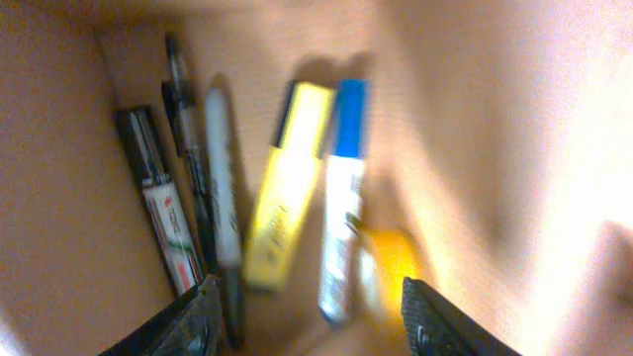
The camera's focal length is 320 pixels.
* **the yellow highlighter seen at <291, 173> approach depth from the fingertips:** 74 millimeters.
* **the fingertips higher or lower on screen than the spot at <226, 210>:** Lower.
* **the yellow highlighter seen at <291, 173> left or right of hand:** Left.
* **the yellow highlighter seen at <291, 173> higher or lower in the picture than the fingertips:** Higher.
